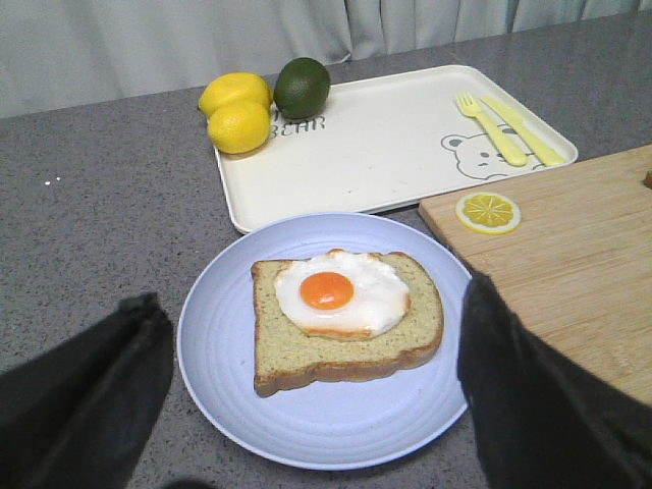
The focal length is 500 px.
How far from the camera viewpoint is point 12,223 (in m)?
0.507

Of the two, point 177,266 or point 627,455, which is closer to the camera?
point 627,455

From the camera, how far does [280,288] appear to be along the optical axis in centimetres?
38.6

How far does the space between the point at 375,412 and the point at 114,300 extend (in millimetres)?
237

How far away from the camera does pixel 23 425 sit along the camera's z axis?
0.210 ft

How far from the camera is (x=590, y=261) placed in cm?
41.2

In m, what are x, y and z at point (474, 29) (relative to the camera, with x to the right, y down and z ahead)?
(0.240, -0.314, 0.818)

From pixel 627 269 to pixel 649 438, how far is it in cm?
39.3

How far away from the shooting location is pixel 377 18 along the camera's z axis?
2.439 feet

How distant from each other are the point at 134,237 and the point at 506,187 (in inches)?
14.33

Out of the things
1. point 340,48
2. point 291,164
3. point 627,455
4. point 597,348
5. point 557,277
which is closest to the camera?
point 627,455

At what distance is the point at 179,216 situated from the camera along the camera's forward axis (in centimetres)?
50.4

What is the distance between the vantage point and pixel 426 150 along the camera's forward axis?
57.1 cm

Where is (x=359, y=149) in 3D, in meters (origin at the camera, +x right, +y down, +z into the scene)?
(0.037, -0.084, 0.580)

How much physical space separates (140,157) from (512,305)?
0.439m

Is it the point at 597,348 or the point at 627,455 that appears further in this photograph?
the point at 597,348

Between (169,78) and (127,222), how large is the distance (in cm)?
29.4

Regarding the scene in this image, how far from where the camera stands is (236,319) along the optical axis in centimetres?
39.3

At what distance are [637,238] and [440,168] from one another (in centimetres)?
19.6

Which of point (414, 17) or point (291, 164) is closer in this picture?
point (291, 164)

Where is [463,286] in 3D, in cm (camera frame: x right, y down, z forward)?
(10.5, 5.0, 38.7)

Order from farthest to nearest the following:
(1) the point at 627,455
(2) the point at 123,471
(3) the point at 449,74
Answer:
1. (3) the point at 449,74
2. (2) the point at 123,471
3. (1) the point at 627,455

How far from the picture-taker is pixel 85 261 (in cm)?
46.2
